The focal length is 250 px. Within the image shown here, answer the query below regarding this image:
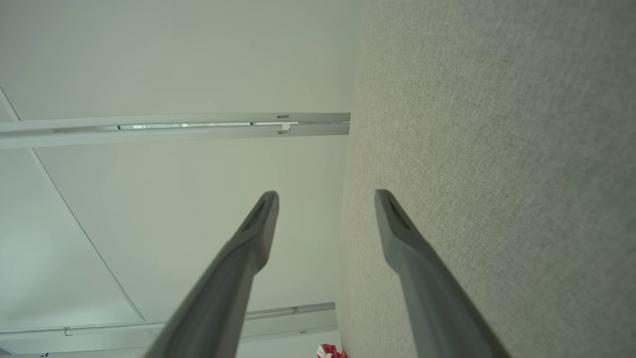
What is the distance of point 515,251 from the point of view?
0.130 meters

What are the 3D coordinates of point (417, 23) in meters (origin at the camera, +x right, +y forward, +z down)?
(0.086, 0.206, -0.133)

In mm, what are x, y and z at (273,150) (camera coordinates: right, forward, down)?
(-147, 814, -93)

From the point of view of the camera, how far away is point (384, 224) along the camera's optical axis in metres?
0.091

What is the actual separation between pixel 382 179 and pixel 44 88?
92.6cm

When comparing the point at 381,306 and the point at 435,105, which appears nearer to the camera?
the point at 435,105

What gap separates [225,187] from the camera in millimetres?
859

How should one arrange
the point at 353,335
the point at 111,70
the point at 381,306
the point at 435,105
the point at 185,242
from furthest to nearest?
the point at 185,242, the point at 111,70, the point at 353,335, the point at 381,306, the point at 435,105

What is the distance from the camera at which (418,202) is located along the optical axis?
0.211 m

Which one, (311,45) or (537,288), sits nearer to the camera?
(537,288)

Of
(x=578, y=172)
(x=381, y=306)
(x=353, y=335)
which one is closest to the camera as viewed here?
(x=578, y=172)

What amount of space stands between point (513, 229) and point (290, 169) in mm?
757

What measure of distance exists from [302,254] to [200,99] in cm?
74.0

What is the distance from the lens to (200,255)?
1.001m

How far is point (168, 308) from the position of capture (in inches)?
45.41

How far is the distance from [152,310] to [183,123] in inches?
38.18

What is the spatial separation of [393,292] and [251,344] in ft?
3.861

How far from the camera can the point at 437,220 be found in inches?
7.43

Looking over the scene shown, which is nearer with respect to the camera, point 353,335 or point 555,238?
point 555,238

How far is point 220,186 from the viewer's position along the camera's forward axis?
2.800 ft

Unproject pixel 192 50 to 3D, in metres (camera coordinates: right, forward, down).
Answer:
(-0.333, 0.641, -0.341)

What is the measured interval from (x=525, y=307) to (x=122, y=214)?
107.6 centimetres

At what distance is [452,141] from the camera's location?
17.0 cm
